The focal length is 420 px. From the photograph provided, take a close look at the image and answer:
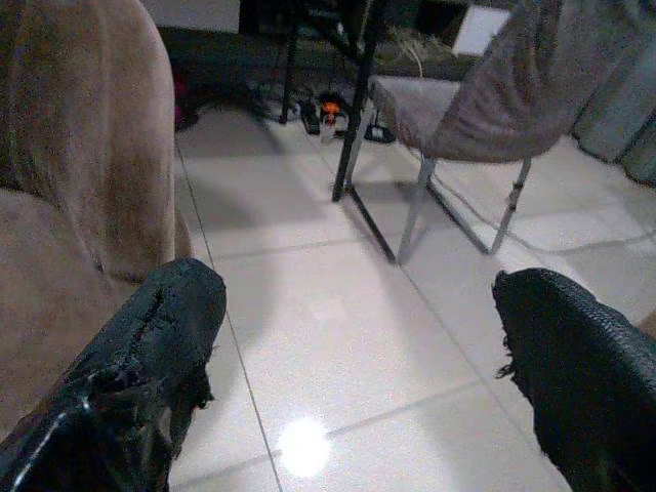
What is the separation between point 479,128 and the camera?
3.178 ft

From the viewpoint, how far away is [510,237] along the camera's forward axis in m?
1.466

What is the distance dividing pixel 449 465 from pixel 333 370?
303 mm

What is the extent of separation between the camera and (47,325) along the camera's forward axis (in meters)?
0.500

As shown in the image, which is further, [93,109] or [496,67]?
[496,67]

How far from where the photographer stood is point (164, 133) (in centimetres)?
52.1

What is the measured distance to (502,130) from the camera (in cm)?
98.2

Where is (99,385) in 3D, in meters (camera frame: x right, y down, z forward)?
(-0.033, 0.021, 0.060)

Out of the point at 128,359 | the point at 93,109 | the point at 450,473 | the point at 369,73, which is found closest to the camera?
the point at 128,359

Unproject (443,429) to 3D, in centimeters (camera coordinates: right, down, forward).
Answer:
(24.6, 40.2, 89.5)

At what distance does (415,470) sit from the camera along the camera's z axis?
823 mm

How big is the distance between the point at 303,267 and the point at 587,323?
1.117 m

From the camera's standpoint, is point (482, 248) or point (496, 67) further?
point (482, 248)

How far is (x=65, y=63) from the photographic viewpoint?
1.658ft

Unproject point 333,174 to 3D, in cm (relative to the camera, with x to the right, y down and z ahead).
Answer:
(1.9, -25.5, 156.6)

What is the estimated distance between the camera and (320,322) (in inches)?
41.12

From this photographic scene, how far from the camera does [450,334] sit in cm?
108.8

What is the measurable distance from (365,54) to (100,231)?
89.4 cm

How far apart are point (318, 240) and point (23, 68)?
0.843 m

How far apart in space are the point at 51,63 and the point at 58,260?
25.5cm

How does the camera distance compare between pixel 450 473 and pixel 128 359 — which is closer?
pixel 128 359

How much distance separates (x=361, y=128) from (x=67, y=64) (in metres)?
0.945

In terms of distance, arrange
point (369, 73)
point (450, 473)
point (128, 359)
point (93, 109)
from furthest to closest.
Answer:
point (369, 73) → point (450, 473) → point (93, 109) → point (128, 359)
